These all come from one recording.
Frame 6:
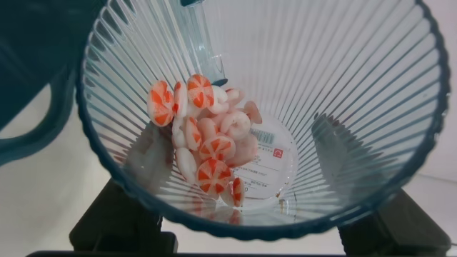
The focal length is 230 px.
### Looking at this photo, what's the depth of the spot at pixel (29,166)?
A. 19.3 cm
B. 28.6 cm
A.

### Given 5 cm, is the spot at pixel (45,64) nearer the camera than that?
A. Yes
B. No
B.

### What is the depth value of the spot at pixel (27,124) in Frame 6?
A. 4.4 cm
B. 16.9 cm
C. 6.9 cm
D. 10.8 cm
D.

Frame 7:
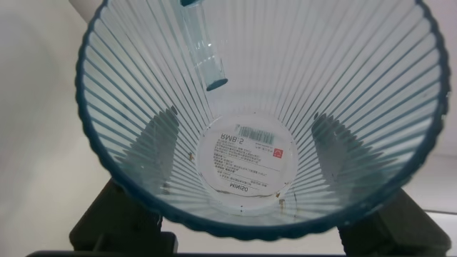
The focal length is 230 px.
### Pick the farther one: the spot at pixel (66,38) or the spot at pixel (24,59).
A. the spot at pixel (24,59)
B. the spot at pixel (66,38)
B.

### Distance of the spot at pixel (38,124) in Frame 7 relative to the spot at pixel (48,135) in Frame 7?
1.9 cm.

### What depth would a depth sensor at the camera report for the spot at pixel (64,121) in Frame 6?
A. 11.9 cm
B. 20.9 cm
A.

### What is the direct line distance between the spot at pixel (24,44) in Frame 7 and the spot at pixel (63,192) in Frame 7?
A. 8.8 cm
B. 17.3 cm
B.

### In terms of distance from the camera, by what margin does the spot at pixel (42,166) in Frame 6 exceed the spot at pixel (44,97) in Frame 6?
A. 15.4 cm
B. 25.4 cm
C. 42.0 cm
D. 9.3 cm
D.

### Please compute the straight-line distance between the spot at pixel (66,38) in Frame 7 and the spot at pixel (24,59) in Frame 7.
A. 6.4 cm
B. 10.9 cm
A.

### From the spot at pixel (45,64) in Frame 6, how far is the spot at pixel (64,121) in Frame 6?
3.1 cm.

